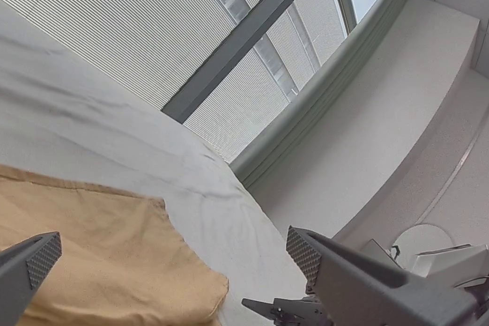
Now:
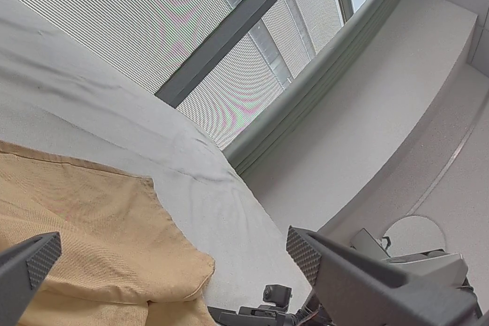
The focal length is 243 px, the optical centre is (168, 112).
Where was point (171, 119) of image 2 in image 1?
[179, 135]
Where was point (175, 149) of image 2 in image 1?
[184, 166]
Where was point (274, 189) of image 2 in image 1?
[282, 202]
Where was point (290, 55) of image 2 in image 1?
[295, 67]
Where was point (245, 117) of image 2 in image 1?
[251, 130]
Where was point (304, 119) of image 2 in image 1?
[310, 130]
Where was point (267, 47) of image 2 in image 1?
[271, 59]
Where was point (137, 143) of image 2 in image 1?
[147, 163]
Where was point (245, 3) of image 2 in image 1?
[250, 17]
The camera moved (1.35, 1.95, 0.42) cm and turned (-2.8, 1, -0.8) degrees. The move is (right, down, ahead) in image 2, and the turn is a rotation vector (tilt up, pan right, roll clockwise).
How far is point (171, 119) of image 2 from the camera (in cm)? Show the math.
Same point in image 1: (179, 135)
Lens distortion: small
Without the rotation = (179, 135) rotated by (2.8, -1, 0.8) degrees = (174, 123)
Parallax in y = 123 - 119 = 4 px, too small to triangulate
Depth by eye ~ 118.4 cm
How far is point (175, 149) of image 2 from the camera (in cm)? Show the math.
Same point in image 1: (184, 166)
Lens distortion: small
Without the rotation = (184, 166) rotated by (2.8, -1, 0.8) degrees = (179, 154)
Parallax in y = 154 - 149 = 5 px, too small to triangulate
Depth by eye ~ 84.3 cm
